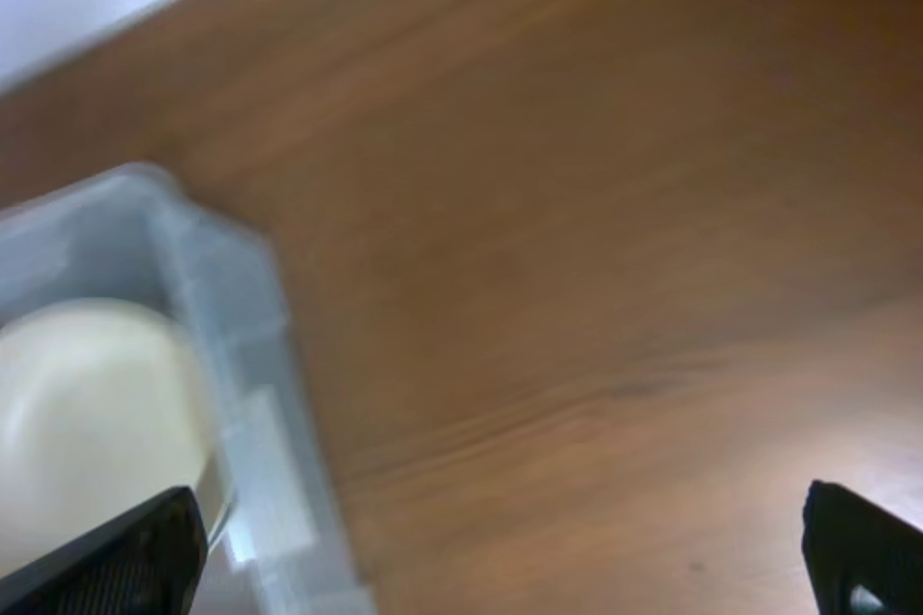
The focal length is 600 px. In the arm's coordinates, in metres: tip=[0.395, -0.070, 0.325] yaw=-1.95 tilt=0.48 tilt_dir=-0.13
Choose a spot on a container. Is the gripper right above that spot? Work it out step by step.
Container: at (111, 239)
Going straight down, the gripper lands at: (552, 366)
Gap right in the image ≈ -0.283 m
Gap up in the image ≈ 0.084 m
Image right, in the arm's axes = (cos(yaw), sin(yaw)) = (cos(-1.95), sin(-1.95)) = (-0.370, -0.929)
Image up, in the arm's axes = (-sin(yaw), cos(yaw)) = (0.929, -0.370)
Move = gap right × image right + gap up × image up = -0.283 × (-0.370, -0.929) + 0.084 × (0.929, -0.370) = (0.183, 0.232) m
Goal = tip + move = (0.395, -0.070) + (0.183, 0.232) = (0.578, 0.162) m
Distance to move = √(0.183² + 0.232²) = 0.295 m
Lined up (within 0.02 m)? 0.295 ≥ 0.02, so no
